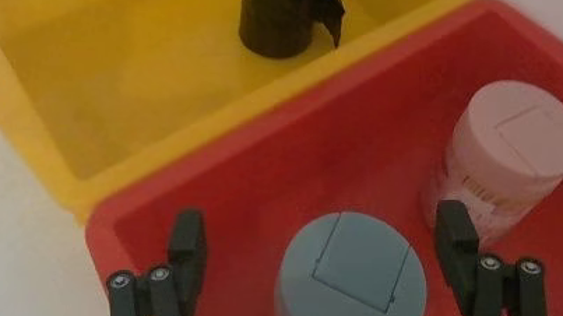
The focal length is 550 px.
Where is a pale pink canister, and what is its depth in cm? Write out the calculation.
Position in the image: (505, 151)
Edge pixels: (466, 108), (544, 197)
Size in the image = √((544 − 466)² + (197 − 108)²) = 118 px
Physical size ≈ 4.9 cm
Depth = focal length × physical size / size in the image = 550 × 4.9 / 118 = 22.8 cm
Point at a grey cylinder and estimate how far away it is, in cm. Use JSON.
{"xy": [351, 271], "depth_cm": 17.9}
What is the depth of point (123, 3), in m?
0.348
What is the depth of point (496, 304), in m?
0.140
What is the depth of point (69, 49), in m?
0.324
